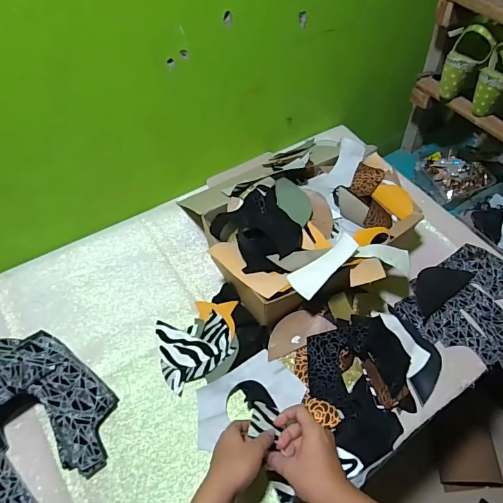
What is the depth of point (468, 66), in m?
0.80
